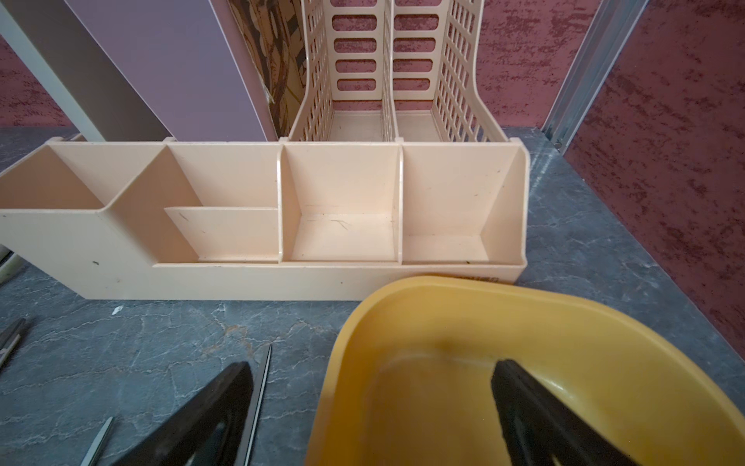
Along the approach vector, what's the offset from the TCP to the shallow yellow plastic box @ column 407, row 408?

3.6 centimeters

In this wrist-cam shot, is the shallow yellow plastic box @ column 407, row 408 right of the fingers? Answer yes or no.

yes

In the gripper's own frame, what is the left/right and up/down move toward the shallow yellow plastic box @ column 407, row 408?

right by 2.4 centimeters / down by 7.6 centimeters

